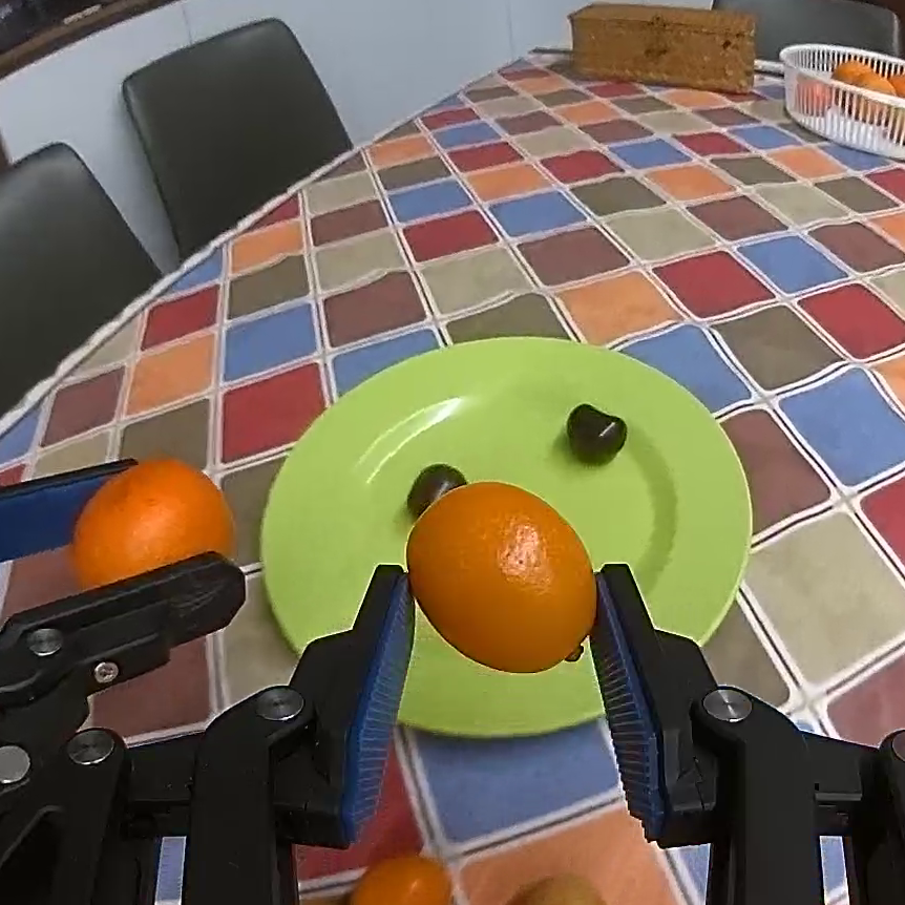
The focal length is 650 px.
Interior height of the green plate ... 0.6 inches
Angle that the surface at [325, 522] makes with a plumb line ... 71 deg
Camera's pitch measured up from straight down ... 44 deg
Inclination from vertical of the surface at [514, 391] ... 70 deg
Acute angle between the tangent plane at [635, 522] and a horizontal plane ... 6 deg
